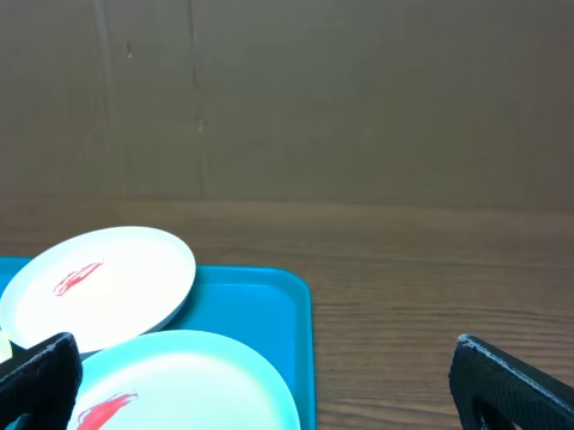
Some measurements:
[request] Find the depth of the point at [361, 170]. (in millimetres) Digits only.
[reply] 607
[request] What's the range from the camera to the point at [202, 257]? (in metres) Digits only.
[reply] 0.474
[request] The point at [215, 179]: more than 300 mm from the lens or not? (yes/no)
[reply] Yes.
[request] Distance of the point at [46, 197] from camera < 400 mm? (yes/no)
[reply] No.
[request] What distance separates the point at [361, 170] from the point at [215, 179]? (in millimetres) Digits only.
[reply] 235
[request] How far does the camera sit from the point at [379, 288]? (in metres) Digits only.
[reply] 0.418
